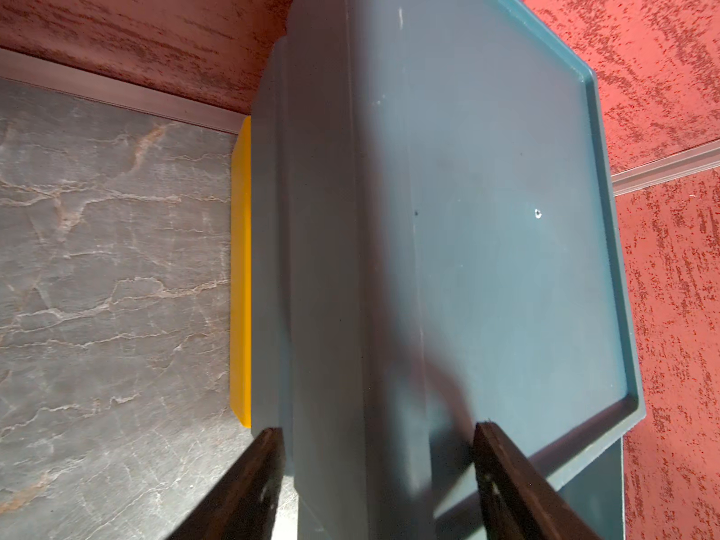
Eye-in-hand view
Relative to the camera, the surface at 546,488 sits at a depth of 6 centimetres.
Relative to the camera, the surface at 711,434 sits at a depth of 46 centimetres.
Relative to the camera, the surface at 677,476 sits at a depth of 50 centimetres.
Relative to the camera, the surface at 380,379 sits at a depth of 8 centimetres.
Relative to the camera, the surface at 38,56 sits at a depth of 25 centimetres.
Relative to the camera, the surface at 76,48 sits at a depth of 24 centimetres.
